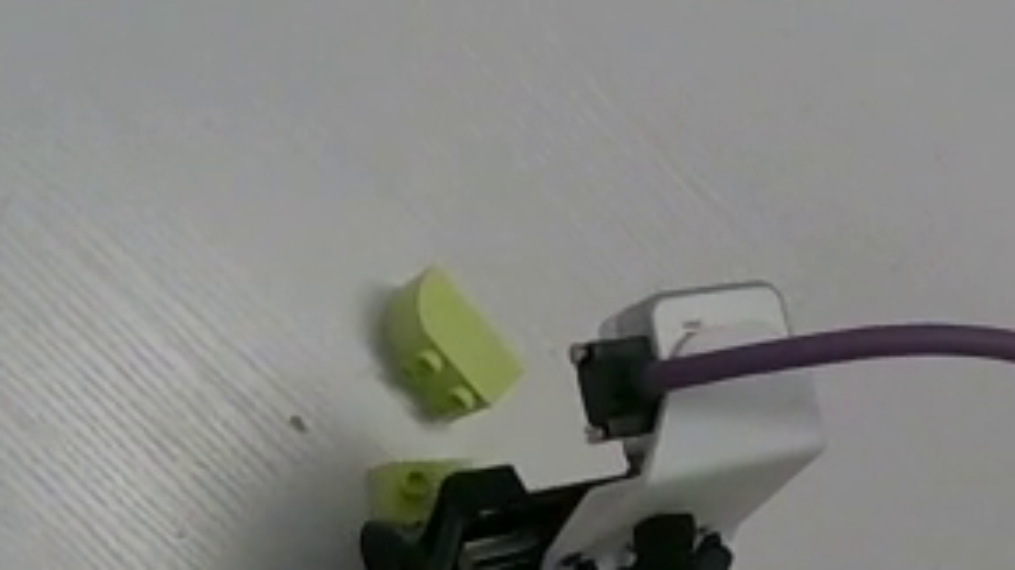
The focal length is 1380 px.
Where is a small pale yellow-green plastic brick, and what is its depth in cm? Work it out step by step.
Position in the image: (456, 365)
Edge pixels: (399, 291), (485, 405)
Size in pixels = √((485 − 399)² + (405 − 291)²) = 143 px
True size ≈ 4.8 cm
Depth = focal length × true size / size in pixels = 1380 × 4.8 / 143 = 46.3 cm
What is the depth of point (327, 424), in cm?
46.5
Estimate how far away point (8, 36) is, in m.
0.43
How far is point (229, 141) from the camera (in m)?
0.46
